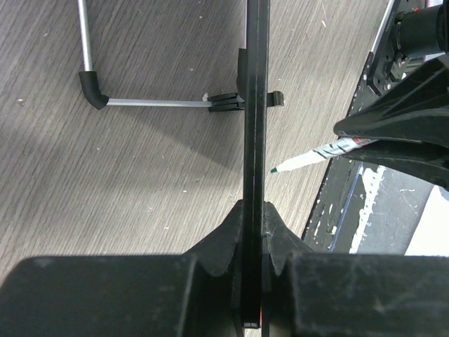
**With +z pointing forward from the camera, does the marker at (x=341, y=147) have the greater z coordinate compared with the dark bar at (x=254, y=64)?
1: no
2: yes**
2

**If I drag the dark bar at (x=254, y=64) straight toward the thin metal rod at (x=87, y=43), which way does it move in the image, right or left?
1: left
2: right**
1

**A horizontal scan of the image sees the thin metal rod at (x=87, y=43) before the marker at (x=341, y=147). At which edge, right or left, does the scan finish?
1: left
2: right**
2

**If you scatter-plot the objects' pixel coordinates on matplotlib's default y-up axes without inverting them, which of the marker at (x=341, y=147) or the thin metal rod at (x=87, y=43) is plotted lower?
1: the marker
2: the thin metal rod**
2

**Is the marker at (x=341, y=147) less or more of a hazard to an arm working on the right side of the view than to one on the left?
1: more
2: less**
1

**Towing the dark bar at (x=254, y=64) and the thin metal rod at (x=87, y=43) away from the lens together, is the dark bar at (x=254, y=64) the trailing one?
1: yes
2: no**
1

